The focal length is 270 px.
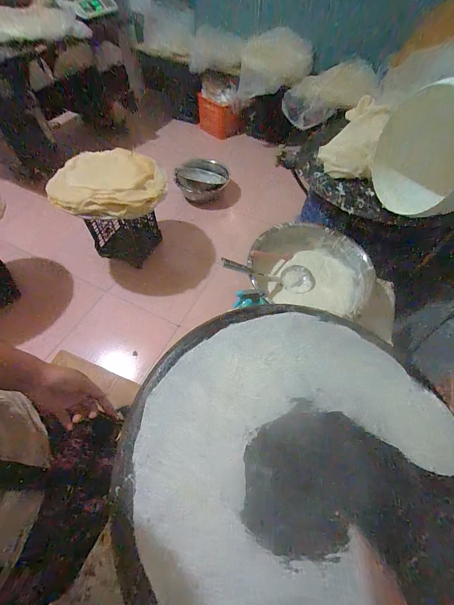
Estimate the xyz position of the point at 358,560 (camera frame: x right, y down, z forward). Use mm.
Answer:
(163, 317, 334)

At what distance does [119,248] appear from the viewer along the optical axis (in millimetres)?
1549

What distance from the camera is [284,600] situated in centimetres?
31.8

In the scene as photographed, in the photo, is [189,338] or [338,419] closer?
[338,419]

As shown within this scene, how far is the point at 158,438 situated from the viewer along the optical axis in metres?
0.411

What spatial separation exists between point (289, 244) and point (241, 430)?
0.606 m

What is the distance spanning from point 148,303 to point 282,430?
118.1 centimetres

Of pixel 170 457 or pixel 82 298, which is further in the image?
pixel 82 298

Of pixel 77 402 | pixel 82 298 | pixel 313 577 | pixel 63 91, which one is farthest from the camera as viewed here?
pixel 82 298

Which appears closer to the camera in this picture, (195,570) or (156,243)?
(195,570)

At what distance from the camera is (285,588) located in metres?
0.322

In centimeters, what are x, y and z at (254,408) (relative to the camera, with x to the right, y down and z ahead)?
(4.4, 16.9, 43.2)

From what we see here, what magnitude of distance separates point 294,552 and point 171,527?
15.9cm

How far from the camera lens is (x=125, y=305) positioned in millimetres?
1478

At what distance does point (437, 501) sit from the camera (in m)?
0.370

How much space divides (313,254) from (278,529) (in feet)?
2.266

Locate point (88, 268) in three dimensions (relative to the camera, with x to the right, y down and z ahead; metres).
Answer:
(-0.787, -0.197, 1.536)

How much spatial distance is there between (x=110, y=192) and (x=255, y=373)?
988mm

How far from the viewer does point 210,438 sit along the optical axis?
0.410 metres

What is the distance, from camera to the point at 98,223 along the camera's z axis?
146.2 centimetres

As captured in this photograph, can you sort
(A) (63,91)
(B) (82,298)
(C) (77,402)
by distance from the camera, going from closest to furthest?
(A) (63,91), (C) (77,402), (B) (82,298)

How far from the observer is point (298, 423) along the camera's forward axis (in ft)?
1.375

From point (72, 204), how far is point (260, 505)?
120.4cm
